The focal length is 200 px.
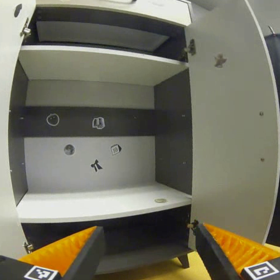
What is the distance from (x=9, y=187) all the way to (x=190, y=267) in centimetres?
65.2

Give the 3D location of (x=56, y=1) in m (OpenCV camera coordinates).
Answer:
(-0.240, -0.438, 0.369)

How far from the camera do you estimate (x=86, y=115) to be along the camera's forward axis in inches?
26.51

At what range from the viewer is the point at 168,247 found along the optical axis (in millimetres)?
536

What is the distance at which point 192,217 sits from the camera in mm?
501

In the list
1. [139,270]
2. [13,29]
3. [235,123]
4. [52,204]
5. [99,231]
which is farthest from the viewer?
[139,270]

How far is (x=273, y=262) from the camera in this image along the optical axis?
0.061 metres

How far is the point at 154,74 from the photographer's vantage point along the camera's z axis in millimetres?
626

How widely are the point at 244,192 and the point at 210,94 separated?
10.95 inches

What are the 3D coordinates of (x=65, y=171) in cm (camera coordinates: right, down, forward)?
(-26.2, 12.7, 64.2)

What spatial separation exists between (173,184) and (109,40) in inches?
25.74

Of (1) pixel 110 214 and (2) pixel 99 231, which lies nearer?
(2) pixel 99 231

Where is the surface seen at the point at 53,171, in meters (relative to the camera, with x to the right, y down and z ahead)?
(-0.305, 0.126, 0.626)

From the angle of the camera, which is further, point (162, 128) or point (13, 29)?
point (162, 128)

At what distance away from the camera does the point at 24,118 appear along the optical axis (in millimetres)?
571

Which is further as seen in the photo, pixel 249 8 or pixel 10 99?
pixel 10 99

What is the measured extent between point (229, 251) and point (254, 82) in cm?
35.9

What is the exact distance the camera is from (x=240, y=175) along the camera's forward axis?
363 millimetres

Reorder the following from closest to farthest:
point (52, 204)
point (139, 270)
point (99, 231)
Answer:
point (99, 231) → point (52, 204) → point (139, 270)

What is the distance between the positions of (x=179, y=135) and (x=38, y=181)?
51.8 centimetres

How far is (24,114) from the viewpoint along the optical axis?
57.2 centimetres

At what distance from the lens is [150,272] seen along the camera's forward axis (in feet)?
1.752

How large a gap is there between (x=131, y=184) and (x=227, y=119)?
45.9cm
